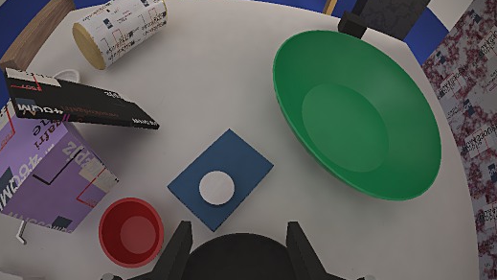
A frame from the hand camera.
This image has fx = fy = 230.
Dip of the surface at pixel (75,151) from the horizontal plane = 90 deg
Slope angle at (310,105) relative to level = 0 deg
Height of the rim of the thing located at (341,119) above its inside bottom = 5.2 cm
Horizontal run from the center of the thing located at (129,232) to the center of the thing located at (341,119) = 24.9 cm
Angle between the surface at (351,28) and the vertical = 1 deg
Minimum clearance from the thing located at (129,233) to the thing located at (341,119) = 11.9 cm
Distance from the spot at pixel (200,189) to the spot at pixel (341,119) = 17.8 cm
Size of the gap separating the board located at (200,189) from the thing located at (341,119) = 3.1 cm
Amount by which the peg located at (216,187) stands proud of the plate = 1.3 cm
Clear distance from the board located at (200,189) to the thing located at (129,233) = 2.2 cm
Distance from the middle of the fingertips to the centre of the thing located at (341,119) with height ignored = 18.5 cm
